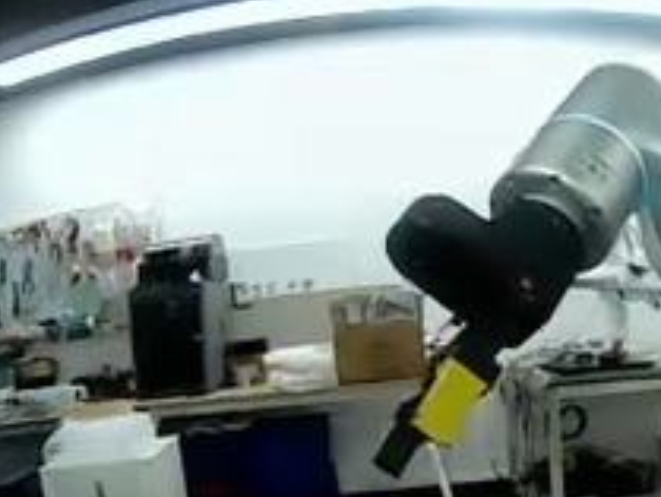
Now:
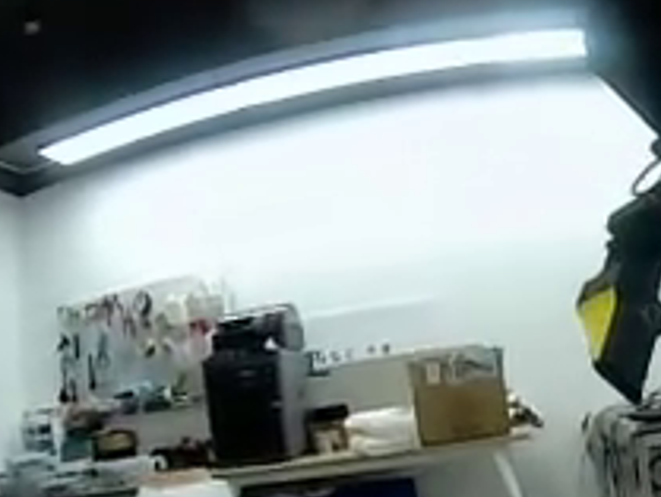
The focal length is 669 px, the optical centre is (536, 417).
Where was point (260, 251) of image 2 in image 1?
[190, 181]
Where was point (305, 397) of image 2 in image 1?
[226, 330]
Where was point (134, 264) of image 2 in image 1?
[64, 189]
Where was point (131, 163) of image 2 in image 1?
[68, 86]
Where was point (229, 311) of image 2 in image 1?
[155, 241]
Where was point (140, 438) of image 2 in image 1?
[62, 366]
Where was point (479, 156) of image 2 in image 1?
[414, 99]
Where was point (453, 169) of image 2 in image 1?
[388, 110]
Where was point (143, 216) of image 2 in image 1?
[76, 142]
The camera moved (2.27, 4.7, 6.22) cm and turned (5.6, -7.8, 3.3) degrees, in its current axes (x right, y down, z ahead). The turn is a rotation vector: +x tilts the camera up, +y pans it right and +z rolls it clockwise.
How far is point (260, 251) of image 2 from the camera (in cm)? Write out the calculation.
In image 1: (190, 181)
Lens distortion: too large to triangulate
Depth ≈ 306.4 cm
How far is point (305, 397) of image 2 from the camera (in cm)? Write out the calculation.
In image 1: (226, 330)
Lens distortion: too large to triangulate
Depth ≈ 284.1 cm
